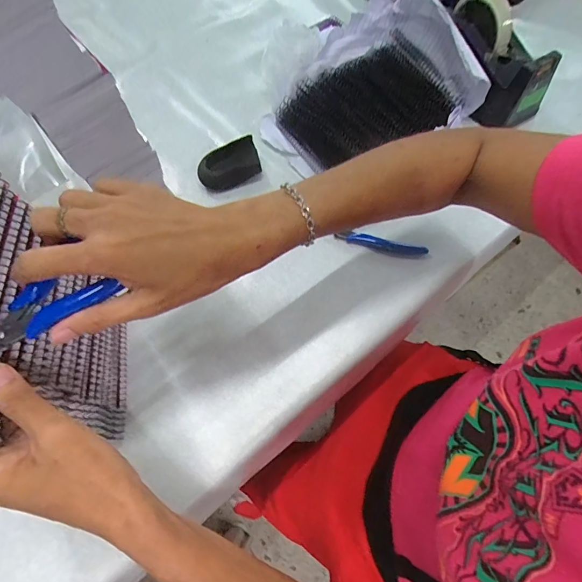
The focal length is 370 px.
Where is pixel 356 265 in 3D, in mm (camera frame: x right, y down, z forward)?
(79, -31, 447)

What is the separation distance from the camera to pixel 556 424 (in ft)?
0.863

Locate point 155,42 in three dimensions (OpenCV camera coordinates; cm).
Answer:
(-25.4, -46.6, 69.6)

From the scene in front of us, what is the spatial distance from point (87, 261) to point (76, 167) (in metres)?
0.234

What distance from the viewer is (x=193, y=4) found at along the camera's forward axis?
746 millimetres

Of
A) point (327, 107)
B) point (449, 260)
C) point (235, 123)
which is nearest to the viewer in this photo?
point (449, 260)

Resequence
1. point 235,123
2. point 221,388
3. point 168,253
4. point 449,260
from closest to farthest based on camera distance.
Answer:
point 168,253 < point 221,388 < point 449,260 < point 235,123

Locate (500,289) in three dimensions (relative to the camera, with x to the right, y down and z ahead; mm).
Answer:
(736, -5, 1302)

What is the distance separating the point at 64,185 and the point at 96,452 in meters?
0.442

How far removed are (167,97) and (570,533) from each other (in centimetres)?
69.5

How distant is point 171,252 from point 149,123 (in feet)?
1.446

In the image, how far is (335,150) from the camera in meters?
0.511

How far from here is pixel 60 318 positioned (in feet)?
0.781

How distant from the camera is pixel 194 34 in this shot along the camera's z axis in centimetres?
67.7

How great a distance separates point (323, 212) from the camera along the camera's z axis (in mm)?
270

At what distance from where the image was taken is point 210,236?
9.51 inches

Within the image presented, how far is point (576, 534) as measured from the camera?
19.9cm

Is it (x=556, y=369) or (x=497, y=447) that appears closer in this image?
(x=556, y=369)

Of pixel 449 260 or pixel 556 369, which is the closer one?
pixel 556 369

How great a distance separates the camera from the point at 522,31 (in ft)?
2.101

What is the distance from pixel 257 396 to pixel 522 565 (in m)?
0.247

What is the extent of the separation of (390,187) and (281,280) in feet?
0.626

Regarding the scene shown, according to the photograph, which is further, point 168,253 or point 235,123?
point 235,123
